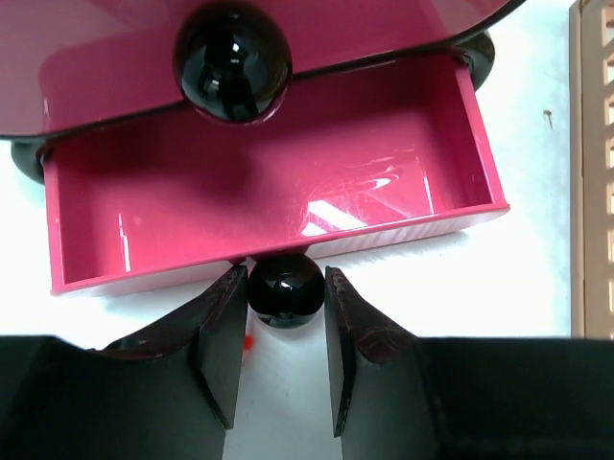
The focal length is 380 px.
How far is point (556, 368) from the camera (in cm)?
3.2
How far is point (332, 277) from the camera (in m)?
0.128
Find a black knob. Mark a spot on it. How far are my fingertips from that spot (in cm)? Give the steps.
Where the fingertips would meet: at (286, 276), depth ≈ 14.9 cm
Black knob: at (284, 283), depth ≈ 13.0 cm
Ahead = object depth − fingertip depth = 13.0 − 14.9 = -1.9 cm
Right of the fingertips ≈ 0.0 cm
Down from the fingertips ≈ 0.0 cm
Total distance = √(ahead² + right² + down²) = √((-1.9)² + 0.0² + 0.0²) = 1.9 cm
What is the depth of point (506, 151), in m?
0.182
